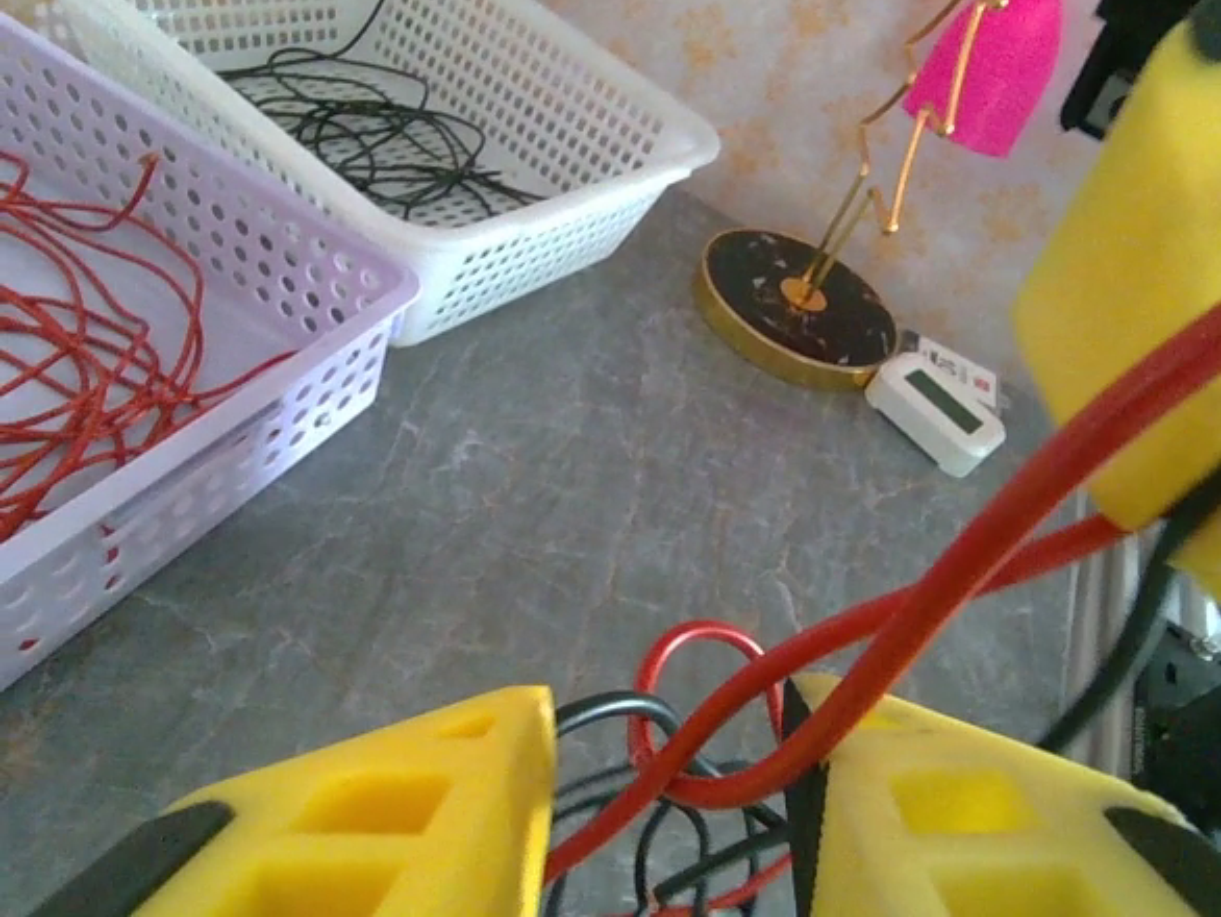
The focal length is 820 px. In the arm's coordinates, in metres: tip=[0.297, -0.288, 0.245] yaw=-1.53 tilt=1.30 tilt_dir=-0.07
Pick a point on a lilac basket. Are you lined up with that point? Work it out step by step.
Lilac basket: pixel (294, 282)
Where the gripper would land if it went straight down: (667, 722)
Error right in the image: about -0.123 m
Error up in the image: about 0.282 m
Image right, in the arm's axes = (cos(yaw), sin(yaw)) = (cos(-1.53), sin(-1.53)) = (0.041, -0.999)
Image up, in the arm's axes = (-sin(yaw), cos(yaw)) = (0.999, 0.041)
Move = error right * image right + error up * image up = -0.123 * (0.041, -0.999) + 0.282 * (0.999, 0.041) = (0.277, 0.134) m
New position = tip + move = (0.297, -0.288) + (0.277, 0.134) = (0.574, -0.154) m
Length of the move = sqrt(0.277^2 + 0.134^2) = 0.308 m
Lined up (within 0.02 m)? 0.308 >= 0.02, so no
